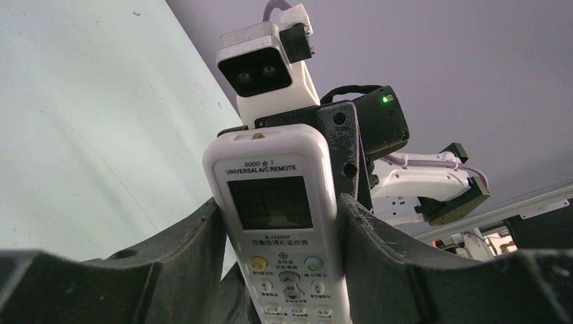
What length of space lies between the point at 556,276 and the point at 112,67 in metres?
0.649

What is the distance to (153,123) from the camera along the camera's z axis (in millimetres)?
557

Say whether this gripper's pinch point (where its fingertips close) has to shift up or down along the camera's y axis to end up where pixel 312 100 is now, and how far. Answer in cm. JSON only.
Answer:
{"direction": "up", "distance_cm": 6.3}

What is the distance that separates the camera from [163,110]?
1.964ft

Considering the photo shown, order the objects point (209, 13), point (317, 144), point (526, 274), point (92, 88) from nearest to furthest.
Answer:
point (526, 274), point (317, 144), point (92, 88), point (209, 13)

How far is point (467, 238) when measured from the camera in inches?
34.61

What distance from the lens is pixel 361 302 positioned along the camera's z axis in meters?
0.098

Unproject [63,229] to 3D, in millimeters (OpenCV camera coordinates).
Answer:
(-281, 84, 359)

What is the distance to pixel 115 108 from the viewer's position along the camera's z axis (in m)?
0.504

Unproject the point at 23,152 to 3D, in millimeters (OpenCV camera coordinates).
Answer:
(-333, -13, 361)

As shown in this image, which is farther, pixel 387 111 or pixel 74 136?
pixel 74 136

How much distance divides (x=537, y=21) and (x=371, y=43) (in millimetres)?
334

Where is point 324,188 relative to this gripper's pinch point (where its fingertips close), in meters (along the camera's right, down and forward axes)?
(0.015, -0.009, -0.041)

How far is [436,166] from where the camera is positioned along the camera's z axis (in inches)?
16.14

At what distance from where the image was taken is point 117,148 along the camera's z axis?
472 mm

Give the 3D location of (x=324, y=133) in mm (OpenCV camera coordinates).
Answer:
(23, -18, 183)

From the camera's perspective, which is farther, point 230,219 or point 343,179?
point 343,179

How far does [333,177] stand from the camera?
0.582 feet

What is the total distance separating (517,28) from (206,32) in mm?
767

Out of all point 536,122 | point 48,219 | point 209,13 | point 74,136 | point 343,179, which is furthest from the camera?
point 209,13

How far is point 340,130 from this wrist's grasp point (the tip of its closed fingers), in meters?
0.060

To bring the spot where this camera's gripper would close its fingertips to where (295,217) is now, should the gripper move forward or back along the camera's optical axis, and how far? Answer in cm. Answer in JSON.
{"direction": "back", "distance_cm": 3.4}

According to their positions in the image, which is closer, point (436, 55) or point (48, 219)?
point (48, 219)

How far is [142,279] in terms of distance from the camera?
54 mm

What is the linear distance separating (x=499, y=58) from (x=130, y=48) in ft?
2.626

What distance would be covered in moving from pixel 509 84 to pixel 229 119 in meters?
0.676

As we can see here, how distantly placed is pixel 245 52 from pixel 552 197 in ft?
2.767
